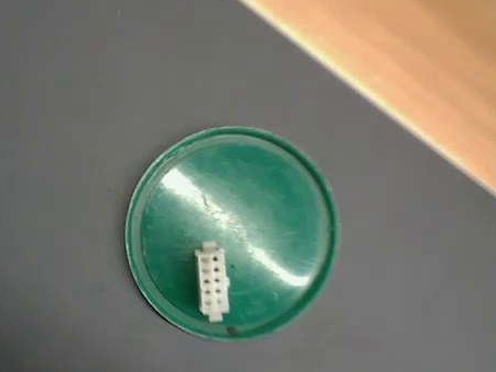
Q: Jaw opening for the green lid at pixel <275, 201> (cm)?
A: 9.3 cm.
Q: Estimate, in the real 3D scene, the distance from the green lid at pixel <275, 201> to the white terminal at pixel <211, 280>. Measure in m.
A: 0.048 m.
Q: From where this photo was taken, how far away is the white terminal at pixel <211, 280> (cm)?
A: 26.8 cm.
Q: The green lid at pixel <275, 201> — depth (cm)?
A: 28.9 cm.
